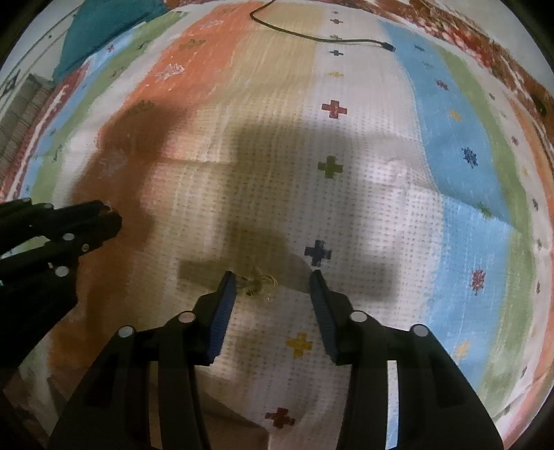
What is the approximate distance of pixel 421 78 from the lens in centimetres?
16.4

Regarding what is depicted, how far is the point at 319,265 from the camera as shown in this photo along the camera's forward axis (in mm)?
120

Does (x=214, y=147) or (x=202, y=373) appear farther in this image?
(x=214, y=147)

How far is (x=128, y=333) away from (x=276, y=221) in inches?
3.96

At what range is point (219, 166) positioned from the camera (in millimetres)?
140

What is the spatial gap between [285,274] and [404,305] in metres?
0.08

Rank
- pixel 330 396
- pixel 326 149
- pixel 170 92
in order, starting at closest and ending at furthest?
pixel 330 396, pixel 326 149, pixel 170 92

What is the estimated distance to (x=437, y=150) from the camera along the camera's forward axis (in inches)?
5.32

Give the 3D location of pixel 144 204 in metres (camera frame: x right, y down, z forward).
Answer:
(-0.098, -0.017, 0.136)

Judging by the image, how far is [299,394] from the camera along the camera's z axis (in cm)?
10.0

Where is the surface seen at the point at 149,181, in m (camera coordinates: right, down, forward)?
(-0.098, -0.035, 0.140)

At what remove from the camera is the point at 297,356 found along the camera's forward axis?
10.7cm

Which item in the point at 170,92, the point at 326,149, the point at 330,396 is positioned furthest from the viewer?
the point at 170,92

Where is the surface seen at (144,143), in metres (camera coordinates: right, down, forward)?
(-0.114, -0.072, 0.149)

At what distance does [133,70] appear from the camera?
0.614ft

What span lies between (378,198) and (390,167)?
0.087ft

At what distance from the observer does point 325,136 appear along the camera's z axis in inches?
5.50

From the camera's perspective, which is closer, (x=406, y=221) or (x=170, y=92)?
(x=406, y=221)

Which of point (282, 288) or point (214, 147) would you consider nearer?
point (282, 288)

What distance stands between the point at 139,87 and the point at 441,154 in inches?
12.73

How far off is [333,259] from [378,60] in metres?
0.23

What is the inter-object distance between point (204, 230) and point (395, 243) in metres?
0.12

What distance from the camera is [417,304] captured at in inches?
4.26
